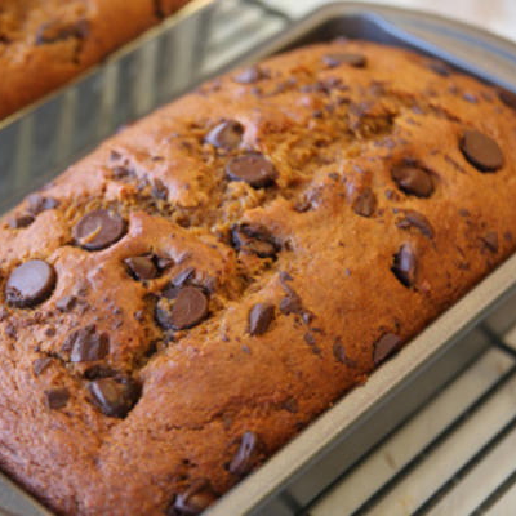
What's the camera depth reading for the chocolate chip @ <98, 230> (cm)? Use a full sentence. As far as I can tell, the chocolate chip @ <98, 230> is 32.2 centimeters from the camera.
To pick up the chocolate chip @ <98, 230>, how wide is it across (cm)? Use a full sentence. To fit around the chocolate chip @ <98, 230>, the fingers should spread 1.3 centimeters.
